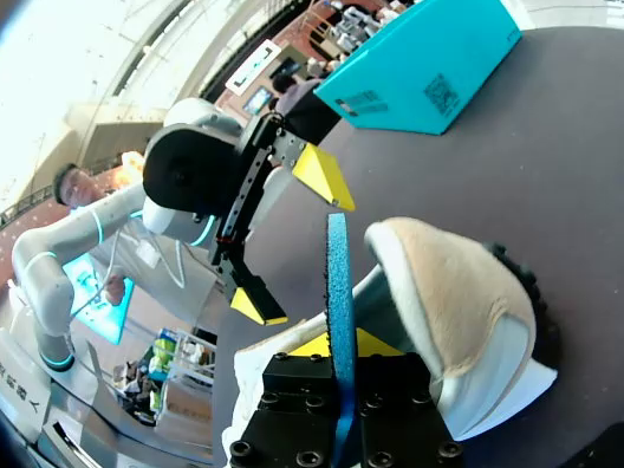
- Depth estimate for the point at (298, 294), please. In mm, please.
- I'd say 358 millimeters.
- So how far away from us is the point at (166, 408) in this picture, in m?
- Looks like 1.28 meters.
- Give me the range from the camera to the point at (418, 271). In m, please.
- It's 0.07 meters away.
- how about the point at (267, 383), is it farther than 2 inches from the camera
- yes
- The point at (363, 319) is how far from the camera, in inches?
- The depth is 5 inches.
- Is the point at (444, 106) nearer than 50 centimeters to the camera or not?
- yes
